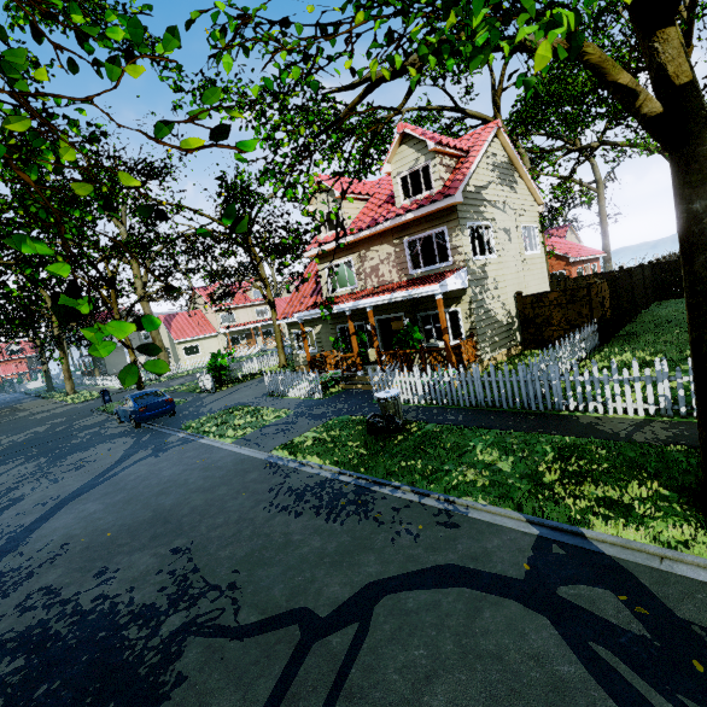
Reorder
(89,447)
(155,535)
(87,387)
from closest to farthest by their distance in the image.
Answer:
(155,535)
(89,447)
(87,387)

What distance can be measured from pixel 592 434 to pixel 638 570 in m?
3.62

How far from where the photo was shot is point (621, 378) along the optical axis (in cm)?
801

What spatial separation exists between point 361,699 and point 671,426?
7.18m

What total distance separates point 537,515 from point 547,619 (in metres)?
1.85

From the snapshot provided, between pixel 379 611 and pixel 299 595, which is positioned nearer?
pixel 379 611

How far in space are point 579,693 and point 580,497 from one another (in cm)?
287

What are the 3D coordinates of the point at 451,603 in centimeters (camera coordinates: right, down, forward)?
(111, 281, 441)

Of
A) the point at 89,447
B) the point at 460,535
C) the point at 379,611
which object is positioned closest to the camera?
the point at 379,611

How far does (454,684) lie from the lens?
352cm

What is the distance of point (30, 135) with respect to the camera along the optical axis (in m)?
3.12

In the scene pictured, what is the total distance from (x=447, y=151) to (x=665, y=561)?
13572mm

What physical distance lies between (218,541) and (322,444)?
13.1ft

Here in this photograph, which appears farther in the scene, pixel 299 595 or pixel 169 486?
pixel 169 486

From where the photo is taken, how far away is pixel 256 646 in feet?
14.4

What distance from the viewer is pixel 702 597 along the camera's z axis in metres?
3.84

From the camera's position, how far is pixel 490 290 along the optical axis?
48.8 ft

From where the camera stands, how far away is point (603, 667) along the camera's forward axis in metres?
3.39

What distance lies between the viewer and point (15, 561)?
7526 millimetres

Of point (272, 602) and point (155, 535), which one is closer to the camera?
point (272, 602)

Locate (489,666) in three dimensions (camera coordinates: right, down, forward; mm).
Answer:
(1256, 2879, 3614)

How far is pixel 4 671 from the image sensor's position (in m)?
4.84

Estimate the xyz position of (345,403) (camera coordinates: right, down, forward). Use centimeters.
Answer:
(-26, 178, 1394)
